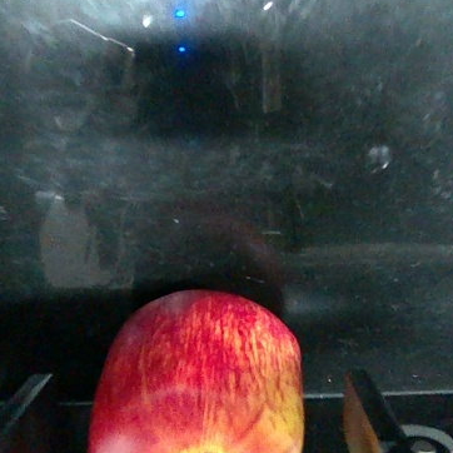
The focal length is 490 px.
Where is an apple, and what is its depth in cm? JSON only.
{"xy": [198, 412], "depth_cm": 13.2}
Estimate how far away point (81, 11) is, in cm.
14.3
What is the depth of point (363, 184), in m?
0.171
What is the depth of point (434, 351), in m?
0.204
